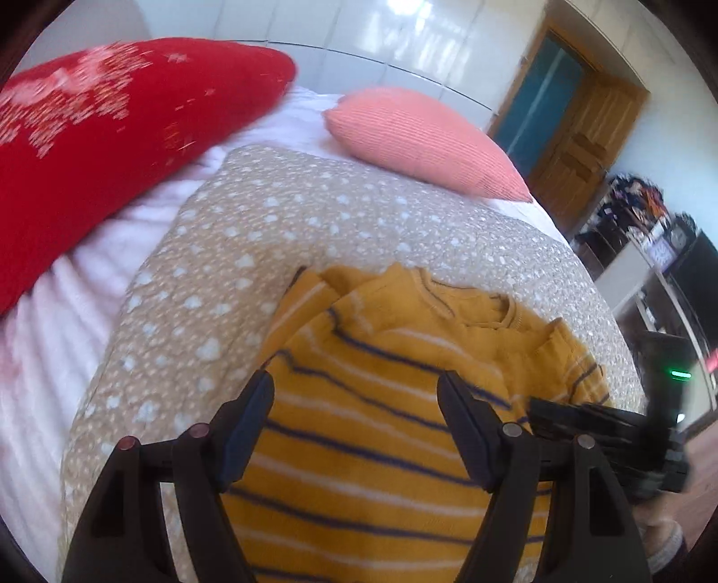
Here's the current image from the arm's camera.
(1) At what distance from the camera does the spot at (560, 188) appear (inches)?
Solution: 81.0 in.
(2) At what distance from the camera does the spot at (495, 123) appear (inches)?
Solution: 84.9 in.
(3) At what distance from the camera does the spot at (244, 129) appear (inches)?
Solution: 18.4 in.
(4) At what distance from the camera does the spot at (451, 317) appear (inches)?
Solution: 9.7 in.
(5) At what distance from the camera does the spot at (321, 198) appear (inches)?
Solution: 12.9 in.
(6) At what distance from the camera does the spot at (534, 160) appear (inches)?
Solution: 95.9 in.
